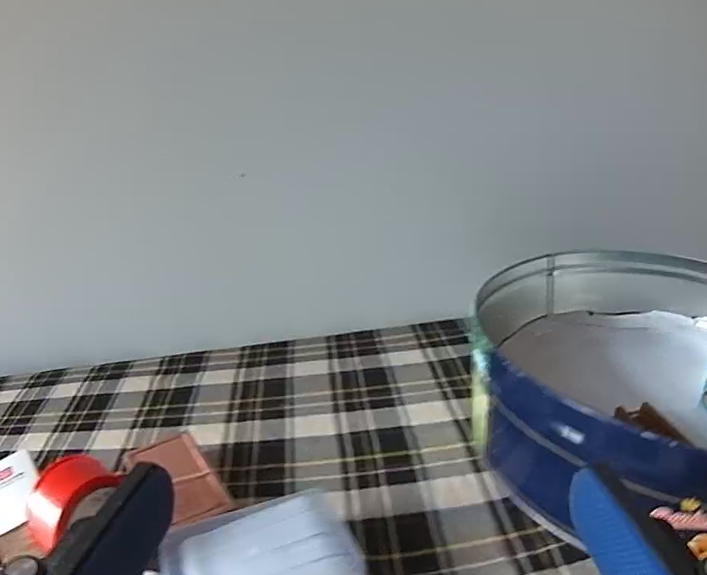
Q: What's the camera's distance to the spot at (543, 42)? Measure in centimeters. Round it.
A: 35 centimeters
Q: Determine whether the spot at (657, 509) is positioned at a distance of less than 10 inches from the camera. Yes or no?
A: Yes
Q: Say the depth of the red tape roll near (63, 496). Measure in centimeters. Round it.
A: 16 centimeters
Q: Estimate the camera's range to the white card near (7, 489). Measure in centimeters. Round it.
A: 19 centimeters
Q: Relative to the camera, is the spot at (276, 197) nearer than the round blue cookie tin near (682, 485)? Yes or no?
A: No
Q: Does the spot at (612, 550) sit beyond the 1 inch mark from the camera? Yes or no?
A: Yes
